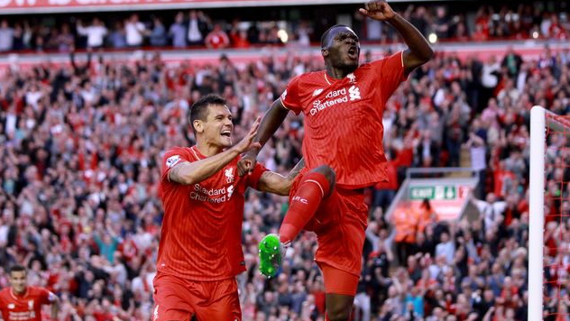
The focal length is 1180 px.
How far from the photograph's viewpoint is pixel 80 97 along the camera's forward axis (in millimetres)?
25754

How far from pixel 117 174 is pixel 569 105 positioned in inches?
336

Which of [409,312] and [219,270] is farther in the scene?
[409,312]

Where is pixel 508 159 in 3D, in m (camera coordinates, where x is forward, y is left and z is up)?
(20.28, -3.87, 0.02)

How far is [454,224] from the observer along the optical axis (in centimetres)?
1865

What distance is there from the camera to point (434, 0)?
28.2 metres

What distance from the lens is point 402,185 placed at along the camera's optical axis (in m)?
21.7

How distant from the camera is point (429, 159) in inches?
865

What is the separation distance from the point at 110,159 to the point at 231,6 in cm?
764

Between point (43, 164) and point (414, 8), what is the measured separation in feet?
33.1

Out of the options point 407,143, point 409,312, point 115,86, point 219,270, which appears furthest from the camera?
point 115,86

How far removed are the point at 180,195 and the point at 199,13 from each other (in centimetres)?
2150

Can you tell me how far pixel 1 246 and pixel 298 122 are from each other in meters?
6.05

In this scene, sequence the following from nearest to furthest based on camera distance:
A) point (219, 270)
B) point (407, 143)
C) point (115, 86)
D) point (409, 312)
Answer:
point (219, 270)
point (409, 312)
point (407, 143)
point (115, 86)

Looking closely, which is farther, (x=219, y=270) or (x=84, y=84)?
(x=84, y=84)

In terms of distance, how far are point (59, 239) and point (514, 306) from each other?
8.95 m

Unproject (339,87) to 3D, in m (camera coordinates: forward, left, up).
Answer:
(8.95, -0.42, 0.55)

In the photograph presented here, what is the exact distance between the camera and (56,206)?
2219cm

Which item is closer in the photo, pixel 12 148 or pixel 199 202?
pixel 199 202

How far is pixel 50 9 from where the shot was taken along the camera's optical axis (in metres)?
30.3

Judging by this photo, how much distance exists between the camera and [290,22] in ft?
97.1

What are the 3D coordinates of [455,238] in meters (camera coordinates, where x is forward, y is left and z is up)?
(18.37, -2.68, -1.22)

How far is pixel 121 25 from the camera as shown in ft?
98.7
